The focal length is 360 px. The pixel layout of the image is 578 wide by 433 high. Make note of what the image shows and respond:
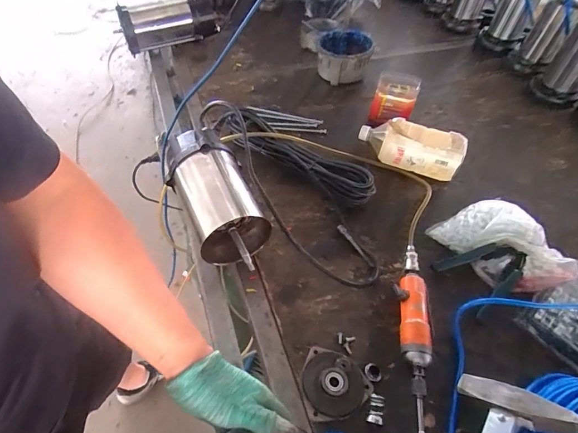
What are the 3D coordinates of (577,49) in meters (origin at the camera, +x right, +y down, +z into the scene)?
(0.671, -0.386, 0.918)

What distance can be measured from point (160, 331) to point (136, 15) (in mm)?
972

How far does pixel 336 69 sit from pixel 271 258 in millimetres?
621

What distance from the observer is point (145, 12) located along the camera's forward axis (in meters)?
1.004

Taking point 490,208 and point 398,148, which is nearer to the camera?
point 490,208

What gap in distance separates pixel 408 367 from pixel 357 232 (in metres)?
0.244

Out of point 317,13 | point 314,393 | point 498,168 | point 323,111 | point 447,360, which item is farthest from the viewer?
point 317,13

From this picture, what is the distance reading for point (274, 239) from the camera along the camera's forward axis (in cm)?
65.5

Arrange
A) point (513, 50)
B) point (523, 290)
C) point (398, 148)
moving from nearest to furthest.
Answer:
point (523, 290) → point (398, 148) → point (513, 50)

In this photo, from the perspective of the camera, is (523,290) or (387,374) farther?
(523,290)

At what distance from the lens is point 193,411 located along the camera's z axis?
0.369 metres

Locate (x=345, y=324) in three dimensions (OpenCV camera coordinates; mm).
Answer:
(87, 170, 562)

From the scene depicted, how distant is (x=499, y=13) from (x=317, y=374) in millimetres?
1207

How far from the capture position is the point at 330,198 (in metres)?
0.722

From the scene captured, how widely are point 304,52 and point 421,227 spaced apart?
675mm

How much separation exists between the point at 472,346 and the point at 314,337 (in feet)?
0.783

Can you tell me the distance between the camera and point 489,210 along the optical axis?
2.177 ft

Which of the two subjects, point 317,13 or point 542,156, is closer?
point 542,156

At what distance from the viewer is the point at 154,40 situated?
105.0 centimetres

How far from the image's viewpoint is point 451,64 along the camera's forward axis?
44.70 inches

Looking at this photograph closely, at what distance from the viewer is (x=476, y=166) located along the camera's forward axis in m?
0.838

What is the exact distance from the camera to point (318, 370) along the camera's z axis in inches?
19.73

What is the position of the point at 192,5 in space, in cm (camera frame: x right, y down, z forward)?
(-28.1, -60.5, 105.5)
